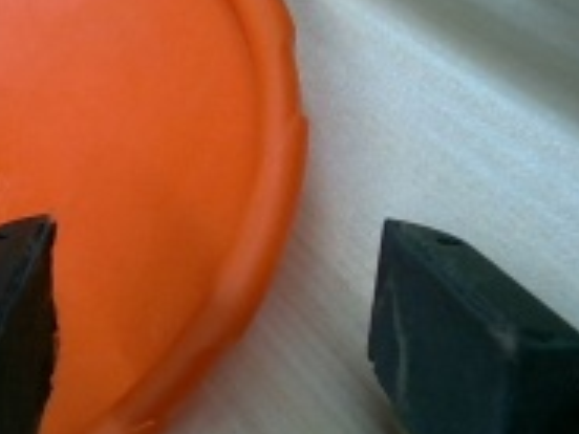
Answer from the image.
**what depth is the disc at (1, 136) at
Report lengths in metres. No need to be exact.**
0.15 m

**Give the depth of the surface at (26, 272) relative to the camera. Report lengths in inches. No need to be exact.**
3 in

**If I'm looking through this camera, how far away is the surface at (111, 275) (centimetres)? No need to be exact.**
14 cm

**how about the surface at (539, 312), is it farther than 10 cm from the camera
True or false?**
false

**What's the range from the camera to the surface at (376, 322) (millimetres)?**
108 mm

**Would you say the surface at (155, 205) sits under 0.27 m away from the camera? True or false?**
true

